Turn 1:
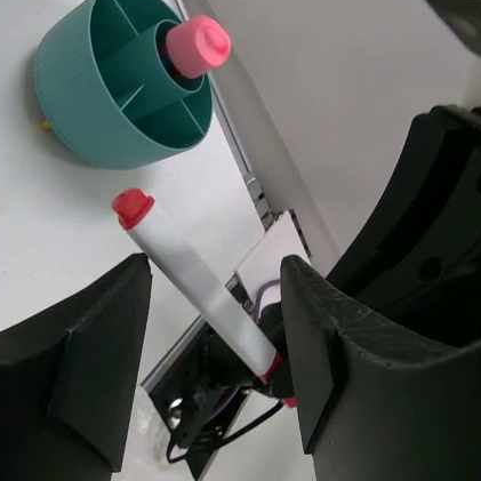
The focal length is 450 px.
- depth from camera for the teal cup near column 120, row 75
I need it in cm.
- I'd say 36.9 centimeters.
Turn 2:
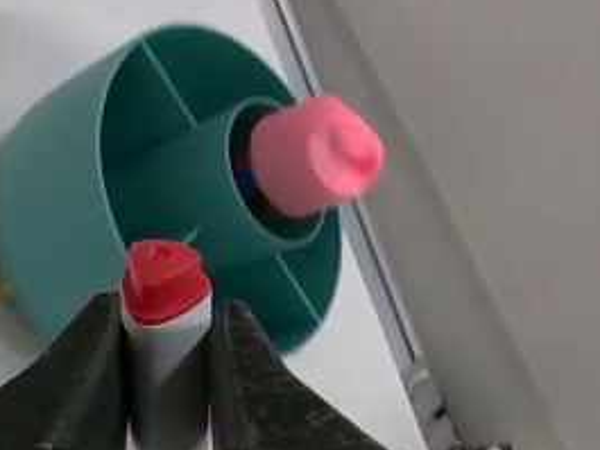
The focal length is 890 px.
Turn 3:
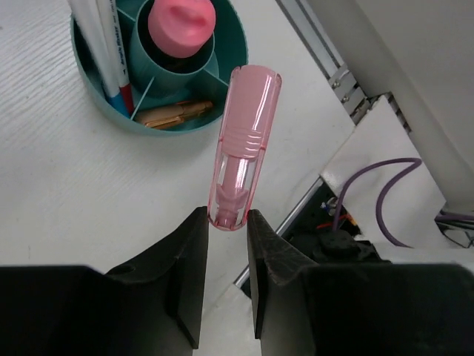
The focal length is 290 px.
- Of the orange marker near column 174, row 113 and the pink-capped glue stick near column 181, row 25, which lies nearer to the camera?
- Going with the pink-capped glue stick.
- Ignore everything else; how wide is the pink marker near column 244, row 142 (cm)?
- roughly 2.3 centimeters
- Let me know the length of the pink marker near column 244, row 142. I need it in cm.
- Roughly 8.0 centimeters.
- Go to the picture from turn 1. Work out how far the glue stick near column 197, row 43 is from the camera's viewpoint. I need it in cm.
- Looks like 33.8 centimeters.
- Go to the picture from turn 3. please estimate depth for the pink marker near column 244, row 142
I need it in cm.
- Around 13.5 centimeters.
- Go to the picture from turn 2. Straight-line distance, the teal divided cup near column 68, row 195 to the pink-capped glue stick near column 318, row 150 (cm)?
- Roughly 9.5 centimeters.
